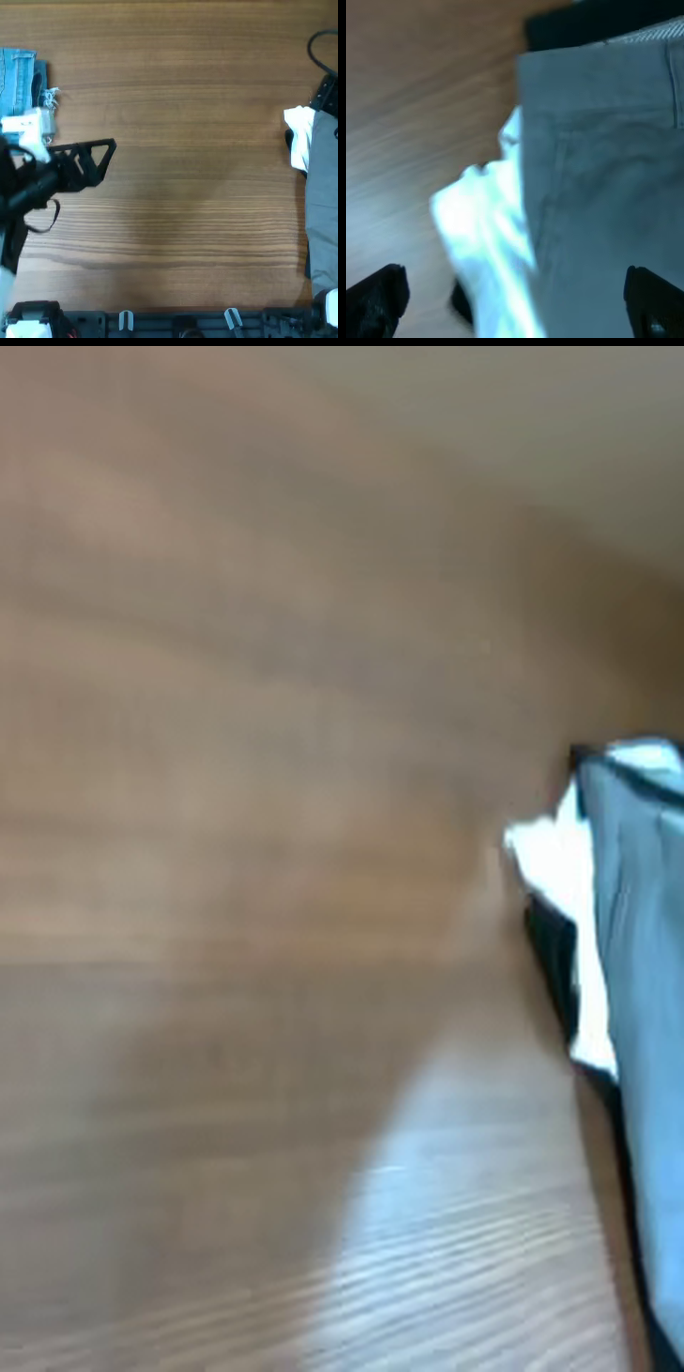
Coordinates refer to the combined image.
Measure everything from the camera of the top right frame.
Looking at the image, is the waistband @ (632, 49) situated on the gripper's left or right?
a) left
b) right
Answer: b) right
How far away along the pointing direction is the waistband @ (632, 49) from the gripper fingertips?
a) 114mm
b) 513mm
c) 242mm
d) 54mm
Answer: a) 114mm
Tell me whether the waistband @ (632, 49) is above or below the gripper axis in the wrist view, and how far.
a) down: 61mm
b) up: 61mm
Answer: b) up: 61mm
